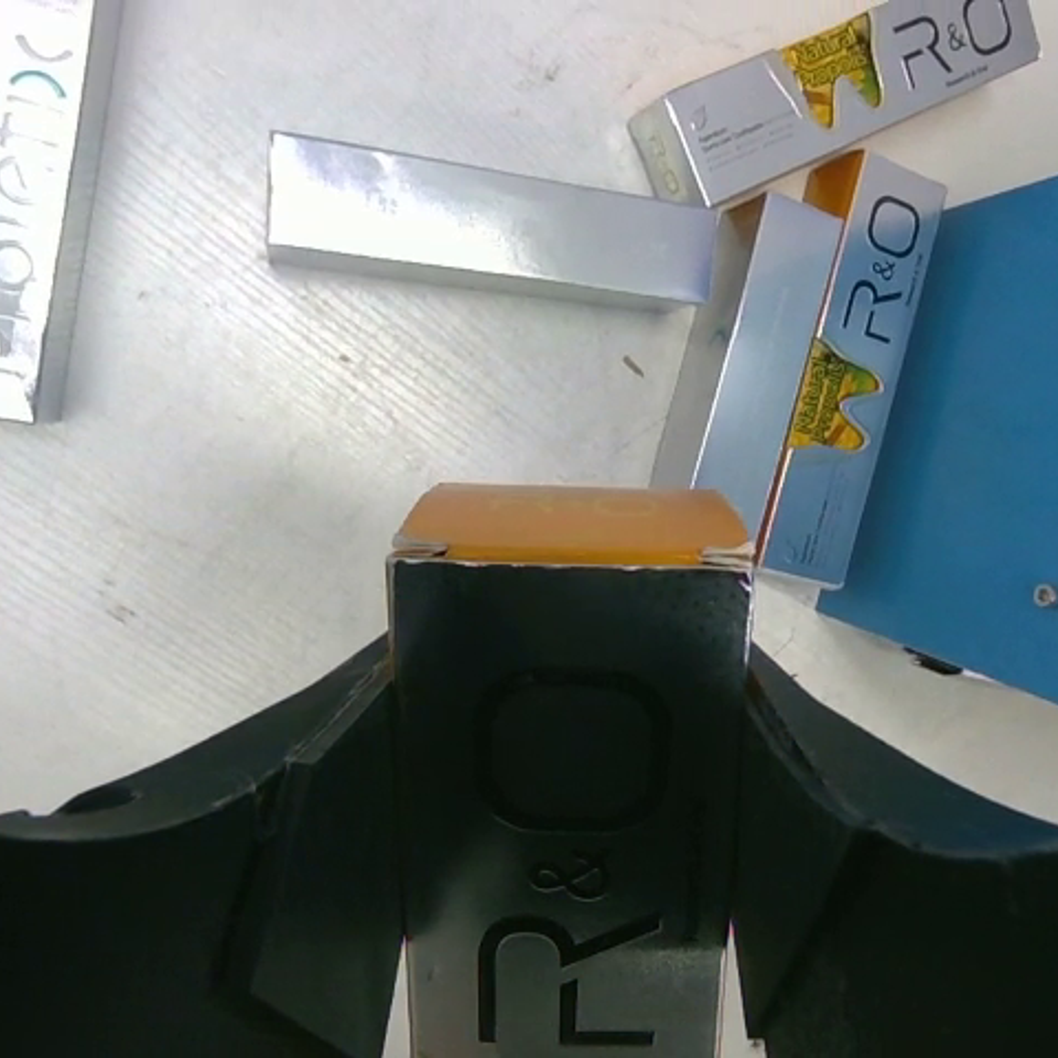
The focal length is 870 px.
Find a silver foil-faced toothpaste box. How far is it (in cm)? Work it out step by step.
Pixel: (893, 208)
Edges: (788, 574), (883, 160)
Size in pixels = √((883 - 788)² + (574 - 160)²) = 425 px
True size ≈ 18.2 cm
Distance = focal length · true size / size in pixels = 870 · 18.2 / 425 = 37.3 cm
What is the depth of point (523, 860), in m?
0.12
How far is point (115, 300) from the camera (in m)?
0.32
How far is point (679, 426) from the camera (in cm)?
37.9
